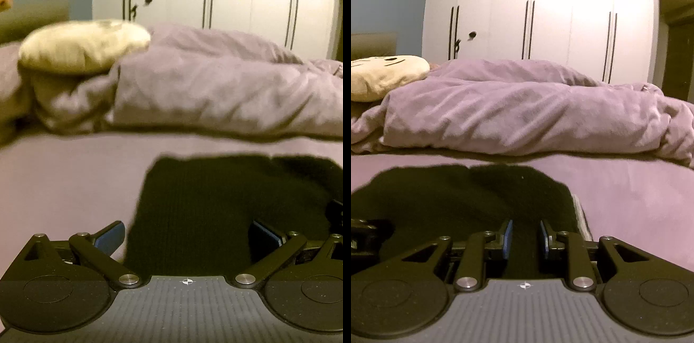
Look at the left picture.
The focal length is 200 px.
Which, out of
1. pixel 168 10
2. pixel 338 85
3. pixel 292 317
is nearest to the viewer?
pixel 292 317

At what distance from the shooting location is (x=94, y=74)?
0.336 meters

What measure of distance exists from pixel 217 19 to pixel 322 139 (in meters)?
1.665

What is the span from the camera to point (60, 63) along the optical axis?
288mm

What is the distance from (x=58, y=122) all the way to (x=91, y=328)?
1.343ft

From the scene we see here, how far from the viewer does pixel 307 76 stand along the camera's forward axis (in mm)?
327

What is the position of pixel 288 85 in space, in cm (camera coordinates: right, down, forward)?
(22.9, -17.5, 31.8)

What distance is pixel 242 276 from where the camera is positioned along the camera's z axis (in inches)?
2.39

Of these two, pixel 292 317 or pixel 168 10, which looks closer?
pixel 292 317

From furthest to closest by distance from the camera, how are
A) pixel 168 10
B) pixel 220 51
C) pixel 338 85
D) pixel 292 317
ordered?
1. pixel 168 10
2. pixel 220 51
3. pixel 338 85
4. pixel 292 317

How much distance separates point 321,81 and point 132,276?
1.601 feet

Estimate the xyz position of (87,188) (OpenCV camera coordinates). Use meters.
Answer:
(-0.116, 0.024, 0.256)

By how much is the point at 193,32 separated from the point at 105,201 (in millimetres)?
619

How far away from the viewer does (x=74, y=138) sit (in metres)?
0.365

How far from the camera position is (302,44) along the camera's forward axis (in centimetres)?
125.7

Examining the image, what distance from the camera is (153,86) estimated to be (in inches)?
12.59

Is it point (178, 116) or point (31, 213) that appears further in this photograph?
point (178, 116)

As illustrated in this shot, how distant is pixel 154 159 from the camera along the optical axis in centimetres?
30.2

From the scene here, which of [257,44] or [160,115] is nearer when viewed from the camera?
[160,115]

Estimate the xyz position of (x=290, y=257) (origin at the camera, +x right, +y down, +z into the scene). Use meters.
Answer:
(0.052, 0.038, 0.069)

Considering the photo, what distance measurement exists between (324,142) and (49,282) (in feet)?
1.584

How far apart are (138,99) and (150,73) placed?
0.174 ft

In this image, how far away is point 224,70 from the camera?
34.2 cm
